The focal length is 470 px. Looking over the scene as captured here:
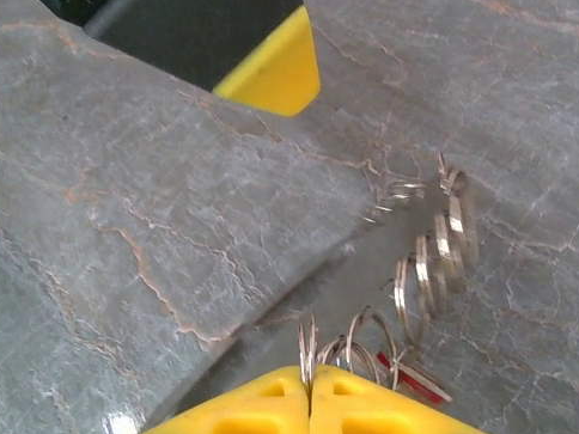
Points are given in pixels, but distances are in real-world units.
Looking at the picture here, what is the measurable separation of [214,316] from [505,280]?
133 millimetres

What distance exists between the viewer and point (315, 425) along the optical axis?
0.07 metres

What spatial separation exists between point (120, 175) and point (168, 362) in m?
0.13

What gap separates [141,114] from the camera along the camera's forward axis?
0.32m

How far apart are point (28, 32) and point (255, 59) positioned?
38.5 cm

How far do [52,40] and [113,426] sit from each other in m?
0.34

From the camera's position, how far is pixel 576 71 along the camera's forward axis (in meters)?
0.26

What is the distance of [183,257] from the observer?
0.803 feet

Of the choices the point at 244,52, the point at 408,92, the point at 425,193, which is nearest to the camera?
the point at 244,52

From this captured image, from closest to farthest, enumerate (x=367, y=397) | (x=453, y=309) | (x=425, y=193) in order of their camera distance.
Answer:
(x=367, y=397) → (x=453, y=309) → (x=425, y=193)

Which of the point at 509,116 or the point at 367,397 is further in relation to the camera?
the point at 509,116

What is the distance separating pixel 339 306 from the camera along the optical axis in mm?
210

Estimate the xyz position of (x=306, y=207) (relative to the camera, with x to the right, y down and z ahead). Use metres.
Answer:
(0.009, -0.005, 0.247)

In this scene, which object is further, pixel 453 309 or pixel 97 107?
pixel 97 107

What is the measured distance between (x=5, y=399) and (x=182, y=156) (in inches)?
6.06

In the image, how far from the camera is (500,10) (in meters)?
0.31

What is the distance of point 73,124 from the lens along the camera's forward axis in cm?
33.1

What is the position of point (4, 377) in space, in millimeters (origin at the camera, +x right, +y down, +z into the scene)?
(-134, 76, 227)

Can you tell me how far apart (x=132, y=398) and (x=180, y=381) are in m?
0.02

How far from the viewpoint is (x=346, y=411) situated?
0.235 ft

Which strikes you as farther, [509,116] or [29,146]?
[29,146]

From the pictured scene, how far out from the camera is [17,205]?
295 millimetres

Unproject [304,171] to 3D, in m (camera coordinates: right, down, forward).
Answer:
(0.009, -0.025, 0.262)
